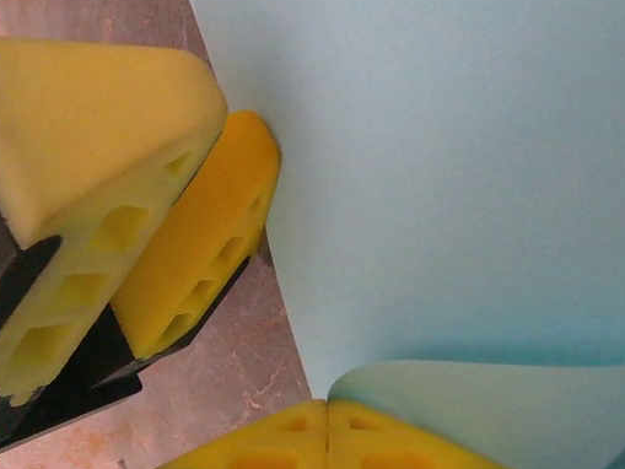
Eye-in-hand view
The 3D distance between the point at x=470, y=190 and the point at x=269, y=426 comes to 4.9 cm.
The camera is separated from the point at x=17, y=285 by 6.8 cm.
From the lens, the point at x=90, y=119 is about 7.3 cm away.
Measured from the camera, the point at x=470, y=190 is 7.0 cm away.
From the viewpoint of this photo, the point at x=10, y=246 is 6.5 cm away.
